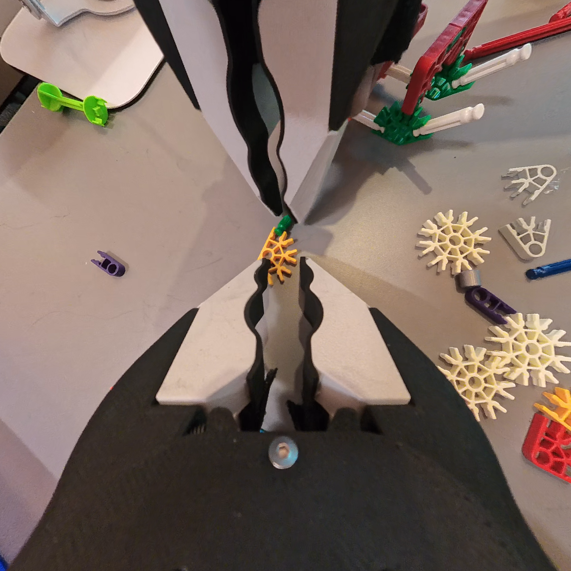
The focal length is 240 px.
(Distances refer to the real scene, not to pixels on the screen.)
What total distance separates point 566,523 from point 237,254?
224mm

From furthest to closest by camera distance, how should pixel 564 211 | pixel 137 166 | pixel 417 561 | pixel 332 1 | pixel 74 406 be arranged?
pixel 137 166 > pixel 74 406 > pixel 564 211 > pixel 332 1 > pixel 417 561

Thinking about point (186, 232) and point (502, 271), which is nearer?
point (502, 271)

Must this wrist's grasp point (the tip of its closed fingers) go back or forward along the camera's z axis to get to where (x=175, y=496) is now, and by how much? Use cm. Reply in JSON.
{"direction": "back", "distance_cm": 10.8}

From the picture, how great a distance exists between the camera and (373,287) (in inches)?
5.81

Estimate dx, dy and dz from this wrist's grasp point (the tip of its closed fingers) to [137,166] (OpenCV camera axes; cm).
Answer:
(-11.4, -7.6, 3.2)

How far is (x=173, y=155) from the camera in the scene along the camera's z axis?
18.1 cm

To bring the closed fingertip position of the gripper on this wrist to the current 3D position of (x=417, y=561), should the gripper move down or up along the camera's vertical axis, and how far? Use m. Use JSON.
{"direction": "down", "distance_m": 0.058}

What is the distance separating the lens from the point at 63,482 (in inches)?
1.92

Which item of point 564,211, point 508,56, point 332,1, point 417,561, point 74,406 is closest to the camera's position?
point 417,561

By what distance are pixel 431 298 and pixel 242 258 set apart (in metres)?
0.120

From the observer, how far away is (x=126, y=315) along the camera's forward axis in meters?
0.167

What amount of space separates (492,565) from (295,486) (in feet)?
0.103

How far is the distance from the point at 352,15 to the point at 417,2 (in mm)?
37

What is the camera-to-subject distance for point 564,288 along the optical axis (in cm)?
13.3

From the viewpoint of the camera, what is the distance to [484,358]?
0.434 ft

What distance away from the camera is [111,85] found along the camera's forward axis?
7.66 inches

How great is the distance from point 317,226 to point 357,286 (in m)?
0.047

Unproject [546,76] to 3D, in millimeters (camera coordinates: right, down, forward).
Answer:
(165, -133, 152)

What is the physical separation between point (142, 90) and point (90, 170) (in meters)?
0.078

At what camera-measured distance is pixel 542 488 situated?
12.1 cm

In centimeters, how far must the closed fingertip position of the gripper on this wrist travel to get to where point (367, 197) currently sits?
6.8

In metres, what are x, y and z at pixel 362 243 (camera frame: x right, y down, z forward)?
(0.049, -0.027, 0.153)

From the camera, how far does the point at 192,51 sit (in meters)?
0.088

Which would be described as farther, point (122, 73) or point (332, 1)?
point (122, 73)

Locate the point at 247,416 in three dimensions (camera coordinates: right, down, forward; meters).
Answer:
(-0.023, 0.078, 0.143)

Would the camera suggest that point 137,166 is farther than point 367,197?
Yes
